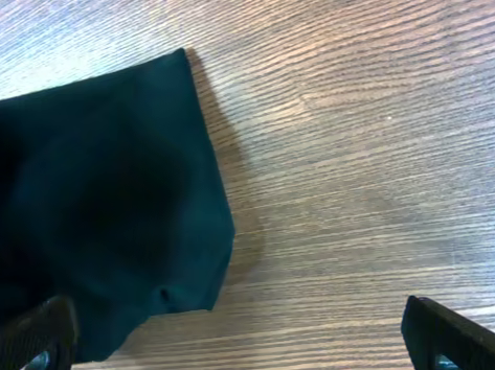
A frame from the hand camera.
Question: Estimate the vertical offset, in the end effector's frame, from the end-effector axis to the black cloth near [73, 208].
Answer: Down: 2.3cm.

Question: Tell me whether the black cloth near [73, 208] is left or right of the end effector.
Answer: Left.

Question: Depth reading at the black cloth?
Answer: 20.0cm.

